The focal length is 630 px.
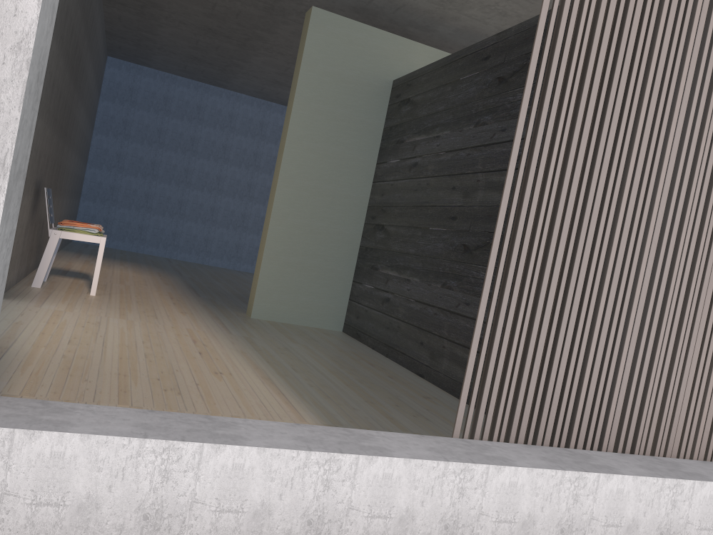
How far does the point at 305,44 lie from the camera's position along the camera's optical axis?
197 inches

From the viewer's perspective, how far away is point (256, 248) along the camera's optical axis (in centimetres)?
1033

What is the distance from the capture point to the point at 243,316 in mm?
5078

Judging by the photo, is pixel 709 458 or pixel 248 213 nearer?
pixel 709 458

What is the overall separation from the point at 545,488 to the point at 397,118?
3.92 metres

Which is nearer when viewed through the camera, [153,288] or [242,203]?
[153,288]

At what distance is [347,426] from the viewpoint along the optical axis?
2.52m

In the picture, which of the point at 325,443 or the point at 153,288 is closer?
the point at 325,443

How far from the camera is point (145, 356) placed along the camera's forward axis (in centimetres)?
302

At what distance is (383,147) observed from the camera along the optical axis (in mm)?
5215

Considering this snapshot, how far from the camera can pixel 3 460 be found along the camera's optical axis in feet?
3.68

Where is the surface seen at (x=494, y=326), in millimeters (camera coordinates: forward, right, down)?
(1728, 378, 162)

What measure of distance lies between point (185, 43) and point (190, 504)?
7483 mm

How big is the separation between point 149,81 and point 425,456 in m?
9.30

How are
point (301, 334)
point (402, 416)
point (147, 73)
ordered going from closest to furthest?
1. point (402, 416)
2. point (301, 334)
3. point (147, 73)

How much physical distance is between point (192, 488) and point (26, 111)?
0.76 meters

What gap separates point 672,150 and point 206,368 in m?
2.18

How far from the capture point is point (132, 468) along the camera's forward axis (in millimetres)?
1199

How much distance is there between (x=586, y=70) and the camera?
5.68ft

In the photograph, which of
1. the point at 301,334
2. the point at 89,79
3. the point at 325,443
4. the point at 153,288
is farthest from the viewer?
the point at 89,79

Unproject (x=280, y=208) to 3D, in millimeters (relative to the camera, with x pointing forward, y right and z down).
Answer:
(5059, -604, -473)

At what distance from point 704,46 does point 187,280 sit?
235 inches

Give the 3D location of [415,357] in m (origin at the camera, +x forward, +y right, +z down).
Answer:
(4.06, 0.38, 0.58)
